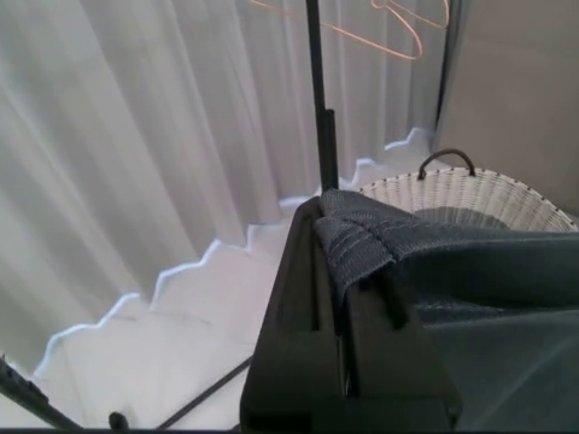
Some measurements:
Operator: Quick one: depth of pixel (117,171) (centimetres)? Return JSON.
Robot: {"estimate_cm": 119.6}
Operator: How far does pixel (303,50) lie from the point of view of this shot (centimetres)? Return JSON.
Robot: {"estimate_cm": 133.9}
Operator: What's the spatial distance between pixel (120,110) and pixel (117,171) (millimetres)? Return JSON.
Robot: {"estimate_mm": 196}
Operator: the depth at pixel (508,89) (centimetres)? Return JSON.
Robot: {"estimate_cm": 150.6}
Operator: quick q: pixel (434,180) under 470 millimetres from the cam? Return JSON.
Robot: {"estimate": false}
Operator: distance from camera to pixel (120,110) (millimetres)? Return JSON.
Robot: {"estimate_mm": 1095}
